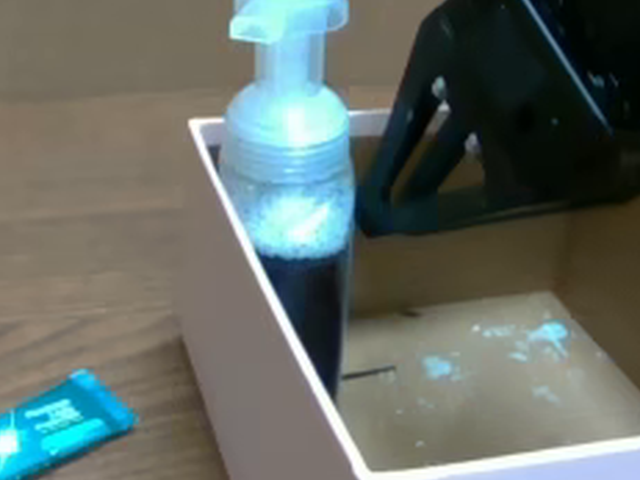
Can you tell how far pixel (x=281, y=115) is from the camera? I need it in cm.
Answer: 28.3
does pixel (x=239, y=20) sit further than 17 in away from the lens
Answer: No.
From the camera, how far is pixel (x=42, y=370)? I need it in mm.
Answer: 364
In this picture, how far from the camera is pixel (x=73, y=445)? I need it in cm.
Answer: 31.7
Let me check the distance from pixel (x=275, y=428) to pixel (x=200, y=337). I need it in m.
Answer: 0.097
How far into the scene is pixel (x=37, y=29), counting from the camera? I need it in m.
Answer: 0.566
